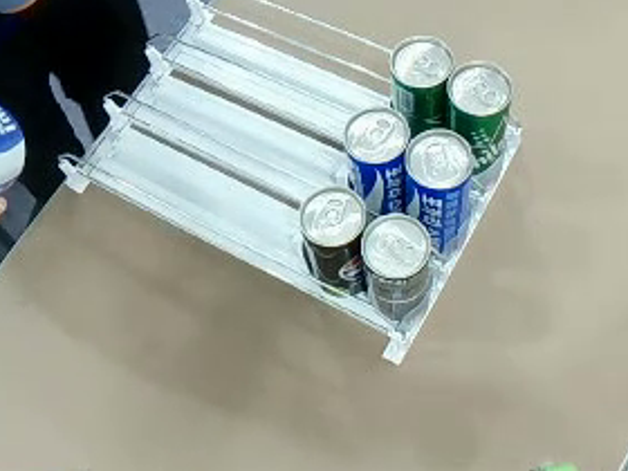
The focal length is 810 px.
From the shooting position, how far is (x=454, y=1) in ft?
2.728

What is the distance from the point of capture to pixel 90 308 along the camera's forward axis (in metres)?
0.738

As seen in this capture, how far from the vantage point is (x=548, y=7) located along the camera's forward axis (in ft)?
2.676

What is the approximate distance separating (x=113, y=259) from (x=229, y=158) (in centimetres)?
14.9

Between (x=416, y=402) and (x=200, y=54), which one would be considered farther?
(x=200, y=54)

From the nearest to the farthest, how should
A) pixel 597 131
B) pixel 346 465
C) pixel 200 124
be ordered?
pixel 346 465 < pixel 597 131 < pixel 200 124

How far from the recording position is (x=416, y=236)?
595 mm

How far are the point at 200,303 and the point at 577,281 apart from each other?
1.118 feet

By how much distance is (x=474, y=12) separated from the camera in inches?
32.35

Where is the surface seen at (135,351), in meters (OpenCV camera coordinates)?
(-0.162, 0.105, 0.716)

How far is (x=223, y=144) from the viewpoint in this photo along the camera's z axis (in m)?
0.786

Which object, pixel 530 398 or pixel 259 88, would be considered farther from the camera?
pixel 259 88

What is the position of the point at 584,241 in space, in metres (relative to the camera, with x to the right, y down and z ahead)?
(0.247, 0.005, 0.709)

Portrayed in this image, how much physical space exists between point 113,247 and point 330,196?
0.835 ft

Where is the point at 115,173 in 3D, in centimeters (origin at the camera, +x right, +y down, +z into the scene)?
(-19.8, -6.2, 78.8)

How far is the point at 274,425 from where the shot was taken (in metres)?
0.676

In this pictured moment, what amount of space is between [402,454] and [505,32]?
0.441m

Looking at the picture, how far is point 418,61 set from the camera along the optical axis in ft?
2.089

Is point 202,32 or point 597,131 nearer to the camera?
point 597,131

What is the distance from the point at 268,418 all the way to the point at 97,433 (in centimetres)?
15.6

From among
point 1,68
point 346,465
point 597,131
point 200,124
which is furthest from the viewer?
point 1,68

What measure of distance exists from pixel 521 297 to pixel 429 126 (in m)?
0.171

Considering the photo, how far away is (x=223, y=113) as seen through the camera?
80.2cm
